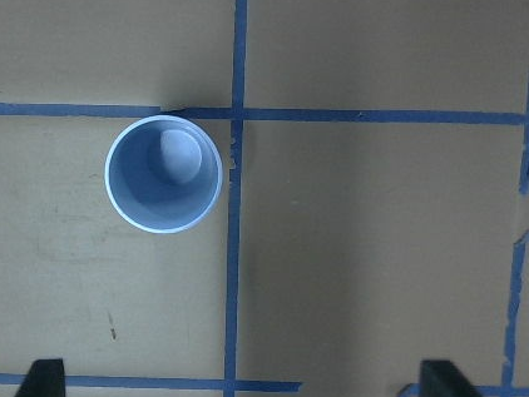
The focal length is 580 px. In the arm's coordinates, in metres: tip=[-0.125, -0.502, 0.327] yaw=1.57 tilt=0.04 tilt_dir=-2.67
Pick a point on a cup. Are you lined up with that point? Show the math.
Cup: pixel (162, 162)
Where the gripper would land: (218, 202)
Error right in the image ~ -0.046 m
Error up in the image ~ 0.036 m
Image right, in the arm's axes = (cos(yaw), sin(yaw)) = (cos(1.57), sin(1.57)) = (0.001, 1.000)
Image up, in the arm's axes = (-sin(yaw), cos(yaw)) = (-1.000, 0.001)
Move = error right * image right + error up * image up = -0.046 * (0.001, 1.000) + 0.036 * (-1.000, 0.001) = (-0.036, -0.046) m
Goal = tip + move = (-0.125, -0.502) + (-0.036, -0.046) = (-0.161, -0.548) m
Distance to move = sqrt((-0.036)**2 + (-0.046)**2) = 0.058 m
Lined up (within 0.02 m)? 0.058 >= 0.02, so no
